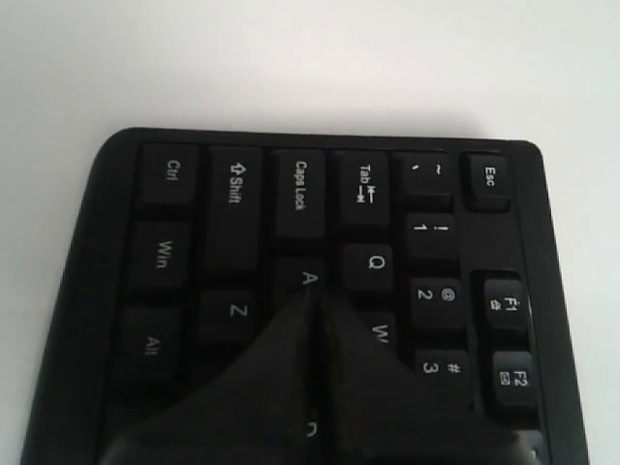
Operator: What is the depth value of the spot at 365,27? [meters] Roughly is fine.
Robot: About 0.18 m from the camera.
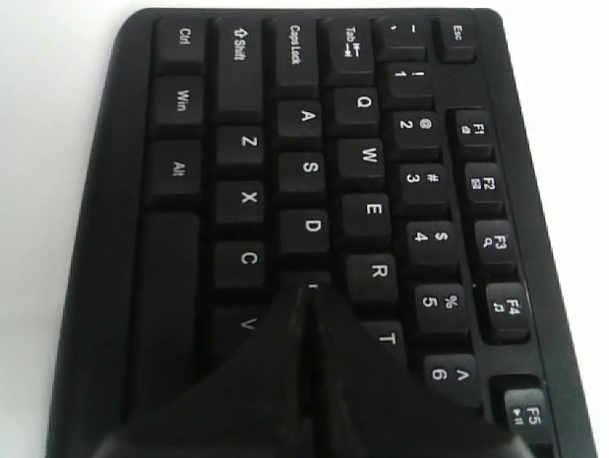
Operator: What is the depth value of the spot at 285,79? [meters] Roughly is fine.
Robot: About 0.16 m from the camera.
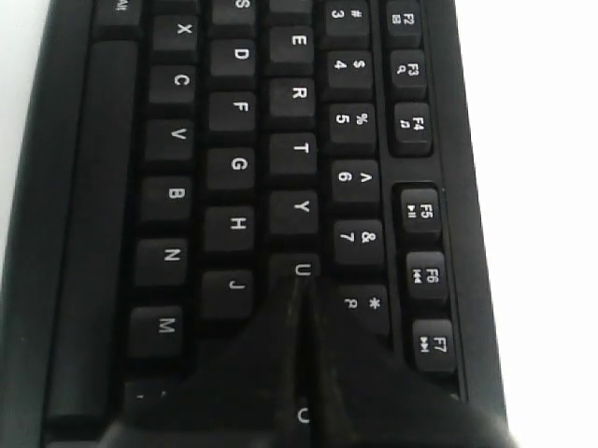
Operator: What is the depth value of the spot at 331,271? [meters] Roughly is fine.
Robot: About 0.13 m from the camera.
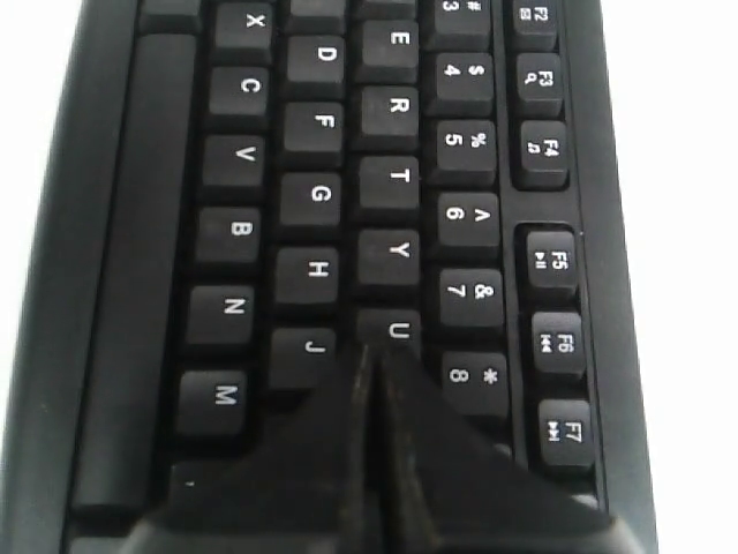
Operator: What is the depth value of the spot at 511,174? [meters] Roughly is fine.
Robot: About 0.14 m from the camera.
